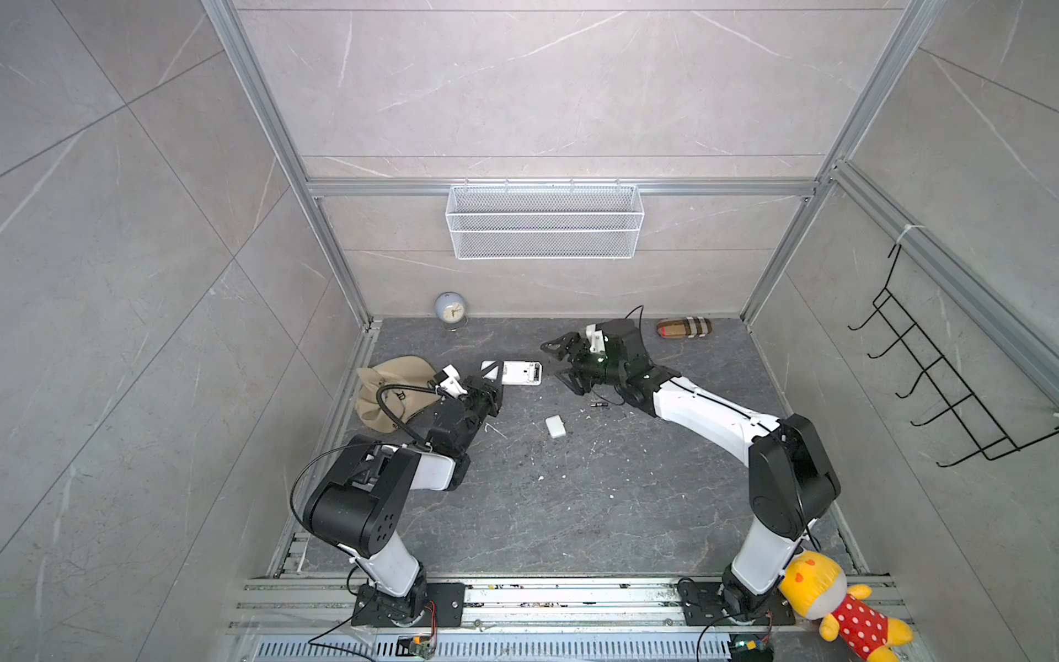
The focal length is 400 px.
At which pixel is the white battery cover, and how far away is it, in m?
(556, 426), 0.990 m
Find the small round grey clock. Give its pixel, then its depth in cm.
(450, 306), 115.9 cm
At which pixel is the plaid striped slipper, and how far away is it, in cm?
(692, 327), 116.2 cm
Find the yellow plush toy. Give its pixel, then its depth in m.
(815, 583), 0.709 m
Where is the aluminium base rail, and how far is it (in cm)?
(605, 620), 74.1 cm
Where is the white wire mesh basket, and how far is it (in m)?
(482, 228), 0.953 m
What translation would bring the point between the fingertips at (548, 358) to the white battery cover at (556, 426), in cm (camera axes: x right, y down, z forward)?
2.2, 16.8, 12.8
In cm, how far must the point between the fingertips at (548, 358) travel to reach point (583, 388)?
10.4
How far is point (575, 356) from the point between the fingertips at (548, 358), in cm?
11.1
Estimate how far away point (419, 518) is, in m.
0.856
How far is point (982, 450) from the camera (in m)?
0.606
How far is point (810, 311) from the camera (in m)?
1.011
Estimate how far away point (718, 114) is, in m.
0.832
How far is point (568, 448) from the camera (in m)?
0.954
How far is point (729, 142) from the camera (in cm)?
87.4
